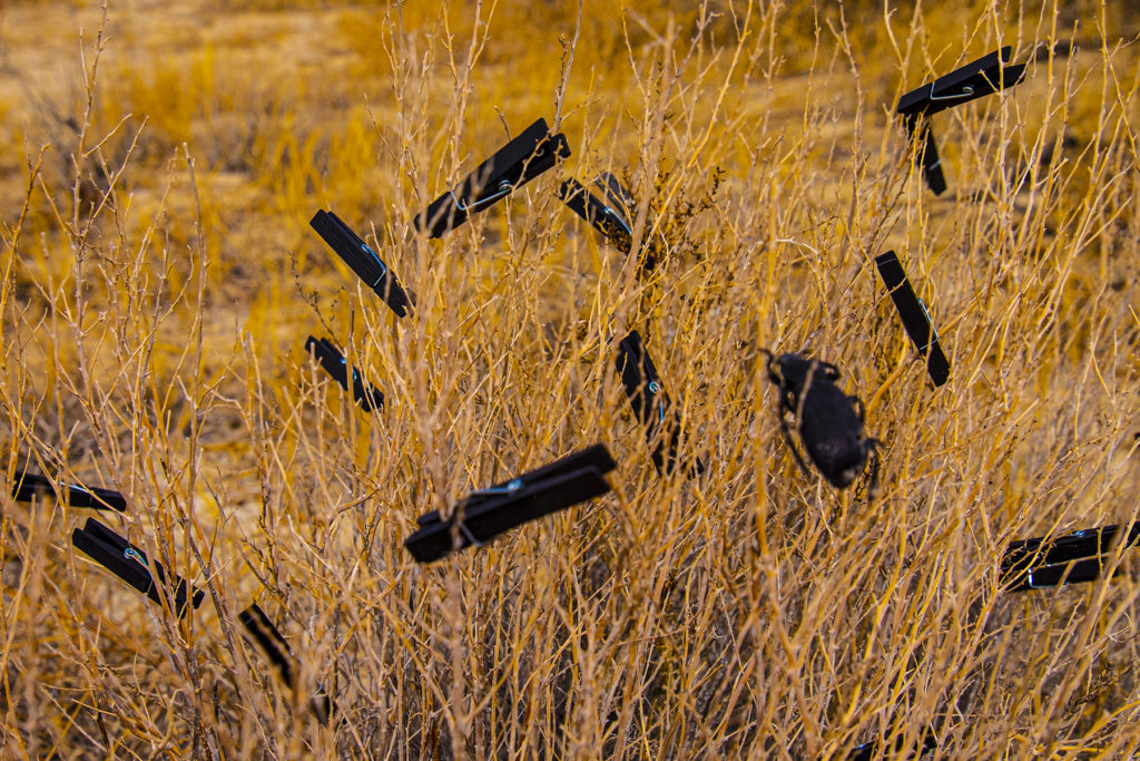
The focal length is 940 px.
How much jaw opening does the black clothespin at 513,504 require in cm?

1.4 centimetres.

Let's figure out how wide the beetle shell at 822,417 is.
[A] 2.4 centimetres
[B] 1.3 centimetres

A

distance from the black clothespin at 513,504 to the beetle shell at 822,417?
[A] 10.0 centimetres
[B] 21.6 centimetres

A

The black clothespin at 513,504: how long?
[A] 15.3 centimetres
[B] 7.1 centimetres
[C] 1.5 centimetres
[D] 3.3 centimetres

B

